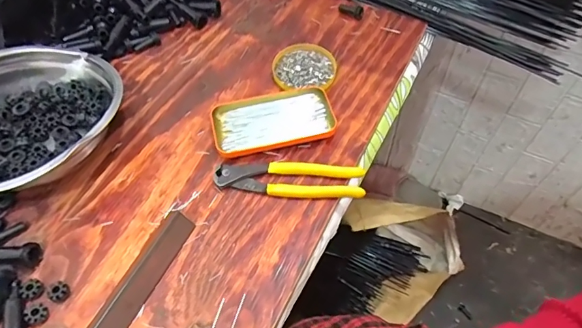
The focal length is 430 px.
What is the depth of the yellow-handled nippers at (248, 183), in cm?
47.4
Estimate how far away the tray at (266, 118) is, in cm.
51.6
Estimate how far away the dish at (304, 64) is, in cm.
57.0
